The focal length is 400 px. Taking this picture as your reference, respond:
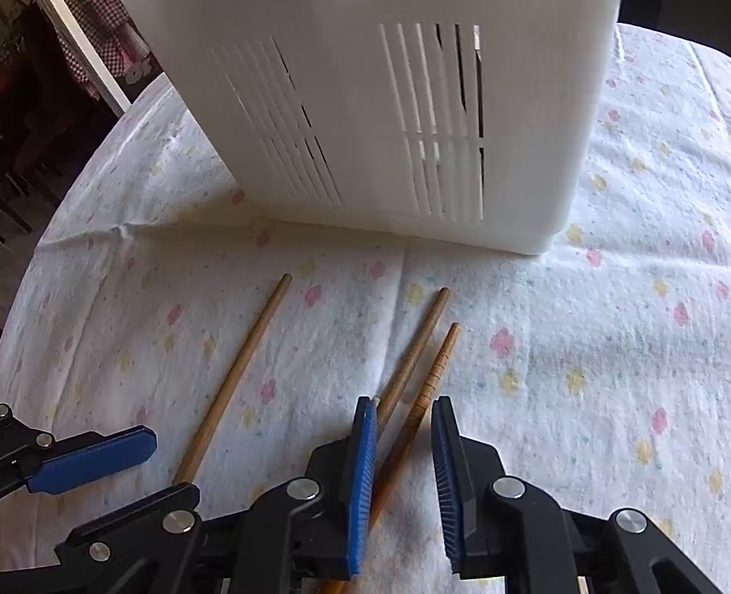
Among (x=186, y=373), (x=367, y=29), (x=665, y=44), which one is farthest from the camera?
(x=665, y=44)

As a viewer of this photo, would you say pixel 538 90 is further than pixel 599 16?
Yes

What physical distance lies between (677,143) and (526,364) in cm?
16.0

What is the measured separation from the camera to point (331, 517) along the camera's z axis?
0.073m

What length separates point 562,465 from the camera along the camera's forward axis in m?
0.111

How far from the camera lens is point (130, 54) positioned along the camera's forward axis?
0.948 m

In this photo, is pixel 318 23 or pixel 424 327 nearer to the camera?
pixel 318 23

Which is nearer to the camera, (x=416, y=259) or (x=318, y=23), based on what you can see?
(x=318, y=23)

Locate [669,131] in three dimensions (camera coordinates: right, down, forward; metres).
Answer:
(0.166, -0.096, 0.163)

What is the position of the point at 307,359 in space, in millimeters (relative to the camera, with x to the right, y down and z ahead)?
(-22, 23, 149)

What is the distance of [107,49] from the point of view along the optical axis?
0.872m

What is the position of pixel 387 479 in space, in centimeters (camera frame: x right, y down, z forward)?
(0.6, 5.8, 12.0)

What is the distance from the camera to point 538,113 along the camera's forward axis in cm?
8.8

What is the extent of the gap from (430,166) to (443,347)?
0.061 m

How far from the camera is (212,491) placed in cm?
13.3

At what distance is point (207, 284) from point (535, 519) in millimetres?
164

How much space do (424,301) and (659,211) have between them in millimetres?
117

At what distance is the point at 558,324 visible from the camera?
0.132 m

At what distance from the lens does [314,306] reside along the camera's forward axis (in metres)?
0.159

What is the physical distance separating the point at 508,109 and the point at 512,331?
77 millimetres

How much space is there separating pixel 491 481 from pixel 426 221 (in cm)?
9.9

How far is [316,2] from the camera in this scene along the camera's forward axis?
7.7 cm

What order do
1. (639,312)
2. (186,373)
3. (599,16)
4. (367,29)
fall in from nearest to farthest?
1. (599,16)
2. (367,29)
3. (639,312)
4. (186,373)
